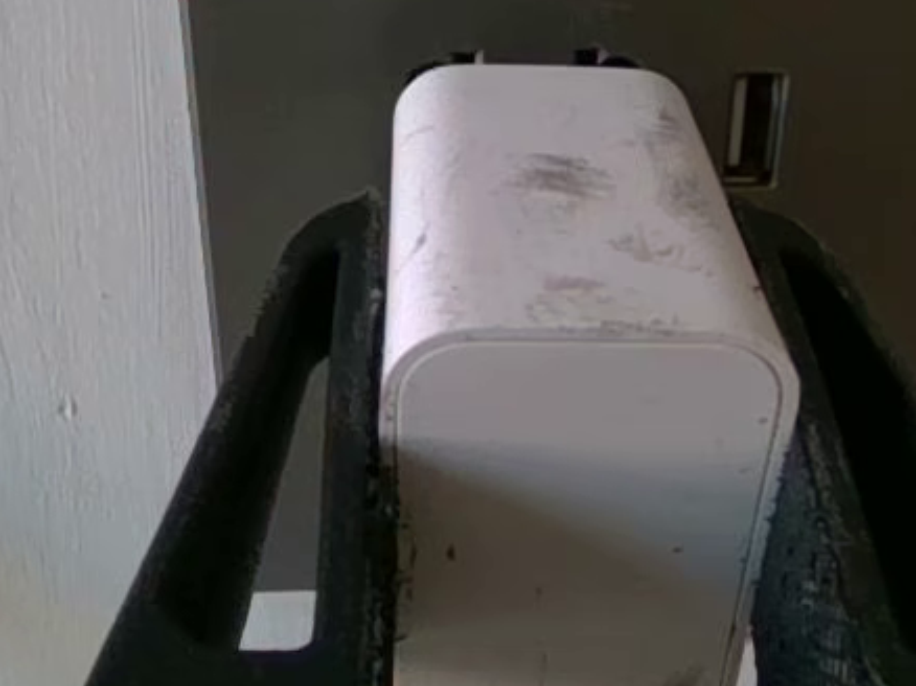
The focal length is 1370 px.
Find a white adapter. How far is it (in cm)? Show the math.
Pixel: (586, 383)
Edges: (387, 459), (781, 459)
Apparent span = 781 - 387 = 394 px
Actual span: about 2.9 cm
Depth = focal length * actual span / apparent span = 1370 * 2.9 / 394 = 10.1 cm
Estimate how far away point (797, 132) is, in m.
0.154
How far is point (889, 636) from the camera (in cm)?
8.0
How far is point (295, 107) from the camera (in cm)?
15.2
